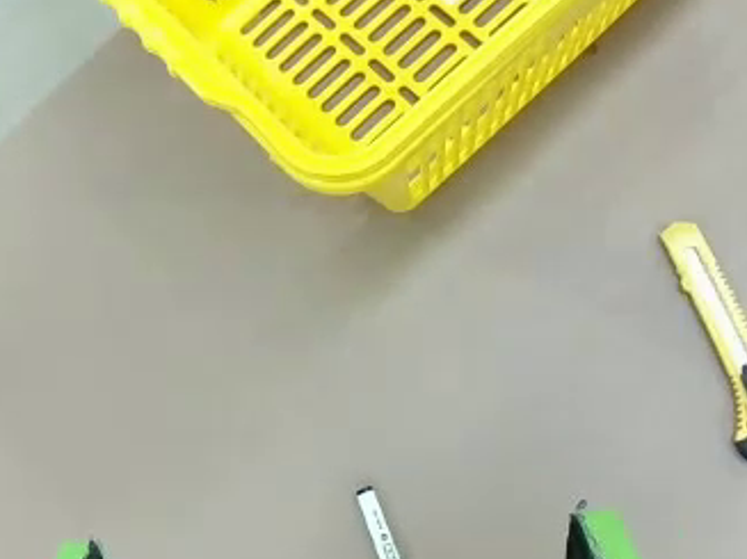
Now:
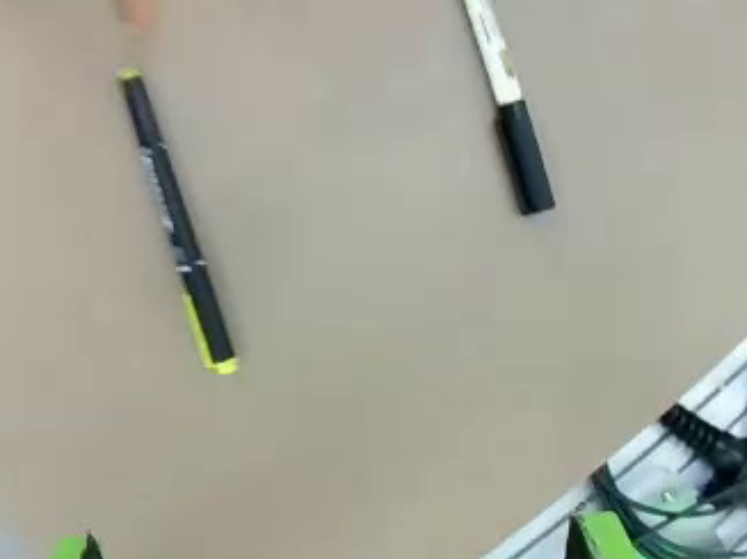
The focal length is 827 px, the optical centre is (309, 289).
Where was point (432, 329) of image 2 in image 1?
out of view
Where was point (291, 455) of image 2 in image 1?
out of view
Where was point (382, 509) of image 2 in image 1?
out of view
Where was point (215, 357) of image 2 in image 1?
out of view
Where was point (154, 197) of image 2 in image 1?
out of view
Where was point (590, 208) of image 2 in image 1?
out of view
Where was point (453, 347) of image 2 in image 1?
out of view
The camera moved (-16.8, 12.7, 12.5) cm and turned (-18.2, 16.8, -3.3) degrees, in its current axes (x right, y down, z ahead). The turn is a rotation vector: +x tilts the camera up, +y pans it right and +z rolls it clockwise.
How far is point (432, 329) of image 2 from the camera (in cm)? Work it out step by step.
Match in image 1: out of view, so can't triangulate
Depth ≈ 35.7 cm
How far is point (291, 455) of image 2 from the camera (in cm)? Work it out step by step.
Match in image 1: out of view, so can't triangulate
Depth ≈ 35.8 cm
